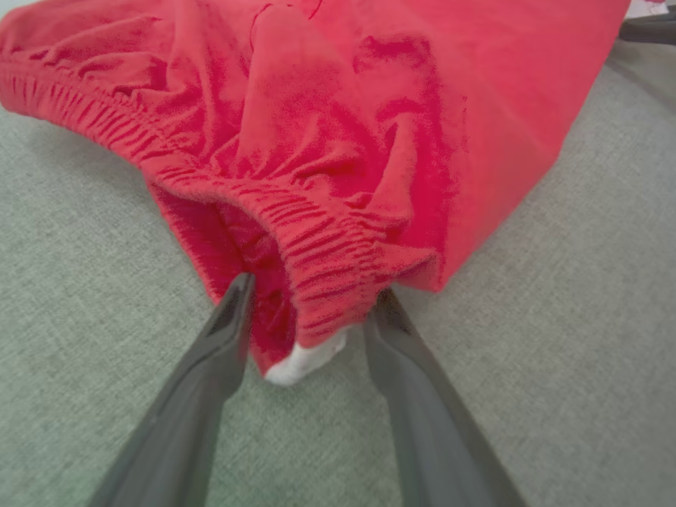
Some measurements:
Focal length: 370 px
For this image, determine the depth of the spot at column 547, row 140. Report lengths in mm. 175mm
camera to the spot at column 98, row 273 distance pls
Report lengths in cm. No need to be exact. 12cm
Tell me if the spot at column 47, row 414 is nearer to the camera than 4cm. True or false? false
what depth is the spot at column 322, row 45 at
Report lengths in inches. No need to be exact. 6in
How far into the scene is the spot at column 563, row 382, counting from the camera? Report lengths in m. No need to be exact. 0.12m
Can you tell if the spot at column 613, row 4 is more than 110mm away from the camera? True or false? true
